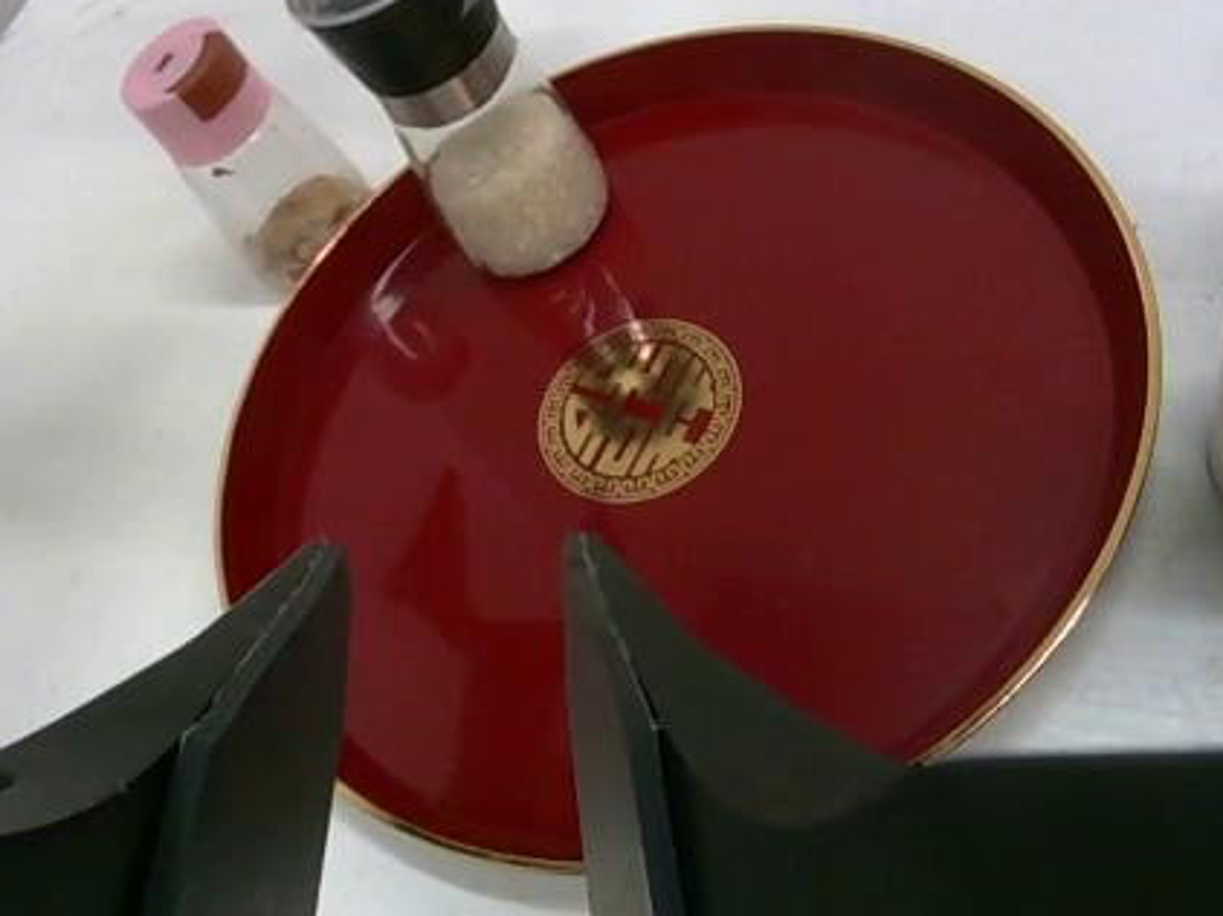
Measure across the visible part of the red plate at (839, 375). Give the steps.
Actual size ~ 29.5 cm
Opposite edges: (223, 566), (1152, 294)
Size in pixels = sqrt((1152 - 223)**2 + (566 - 294)**2) = 968 px
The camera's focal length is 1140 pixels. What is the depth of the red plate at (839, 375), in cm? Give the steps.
Depth = focal length * actual size / size in pixels = 1140 * 29.5 / 968 = 34.7 cm
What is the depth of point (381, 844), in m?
0.339
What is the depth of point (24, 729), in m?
0.426
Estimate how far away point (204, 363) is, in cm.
49.3
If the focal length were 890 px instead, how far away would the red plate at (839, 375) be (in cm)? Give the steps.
Depth = focal length * actual size / size in pixels = 890 * 29.5 / 968 = 27.1 cm
